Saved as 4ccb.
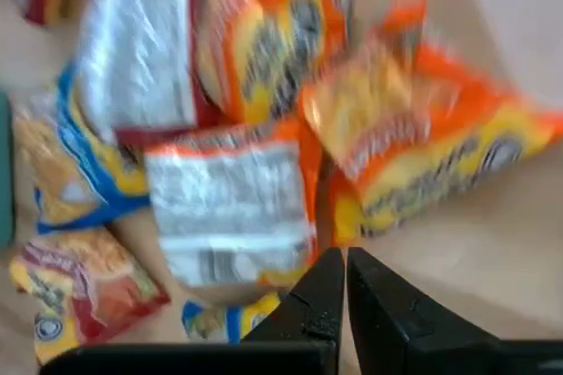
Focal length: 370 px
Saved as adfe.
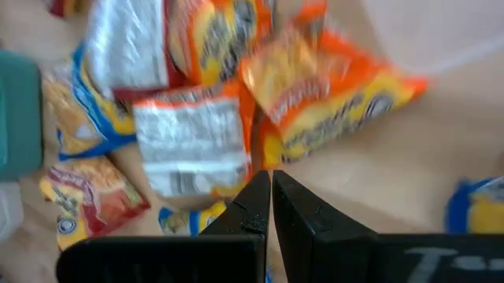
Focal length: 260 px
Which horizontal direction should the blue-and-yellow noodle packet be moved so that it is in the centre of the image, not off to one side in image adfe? right
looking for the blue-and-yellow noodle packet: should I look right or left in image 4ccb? left
